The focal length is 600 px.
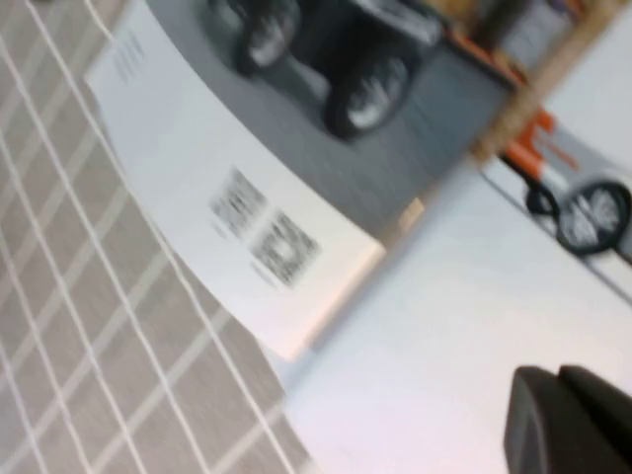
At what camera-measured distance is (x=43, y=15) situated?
1.249 feet

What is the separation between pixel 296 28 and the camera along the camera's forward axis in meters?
0.21

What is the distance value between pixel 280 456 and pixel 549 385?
158 millimetres

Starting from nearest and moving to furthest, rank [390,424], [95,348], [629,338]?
[629,338]
[390,424]
[95,348]

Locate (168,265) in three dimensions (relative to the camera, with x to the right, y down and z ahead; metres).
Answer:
(-0.071, 0.007, 0.293)

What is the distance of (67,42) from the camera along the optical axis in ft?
1.18

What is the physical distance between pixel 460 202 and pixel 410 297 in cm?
3.6

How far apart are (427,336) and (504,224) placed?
0.04 metres

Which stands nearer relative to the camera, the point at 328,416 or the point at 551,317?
the point at 551,317

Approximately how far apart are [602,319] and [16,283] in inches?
14.22

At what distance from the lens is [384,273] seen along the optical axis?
0.21m

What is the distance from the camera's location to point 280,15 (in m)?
0.22

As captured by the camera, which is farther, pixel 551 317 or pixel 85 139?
pixel 85 139

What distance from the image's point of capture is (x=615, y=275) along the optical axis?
16.1 cm

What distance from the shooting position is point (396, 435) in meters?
0.20

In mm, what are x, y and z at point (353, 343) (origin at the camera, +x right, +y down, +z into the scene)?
(14, 34, 216)

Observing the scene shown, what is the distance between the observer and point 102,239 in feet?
1.09

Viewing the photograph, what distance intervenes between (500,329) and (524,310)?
1.1 cm

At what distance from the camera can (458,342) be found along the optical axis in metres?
0.19

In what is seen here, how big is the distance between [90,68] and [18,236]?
129 mm

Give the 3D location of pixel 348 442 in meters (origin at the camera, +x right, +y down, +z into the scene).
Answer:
(0.012, 0.069, 0.216)

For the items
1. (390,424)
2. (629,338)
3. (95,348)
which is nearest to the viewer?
(629,338)

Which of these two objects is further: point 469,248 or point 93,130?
point 93,130
